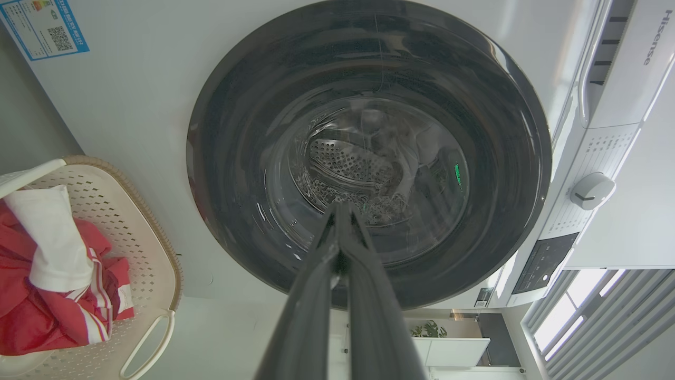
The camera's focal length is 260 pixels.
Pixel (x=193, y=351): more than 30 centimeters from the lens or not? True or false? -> true
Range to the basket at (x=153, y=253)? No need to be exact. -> 43 centimeters or so.
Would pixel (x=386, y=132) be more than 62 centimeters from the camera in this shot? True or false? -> false
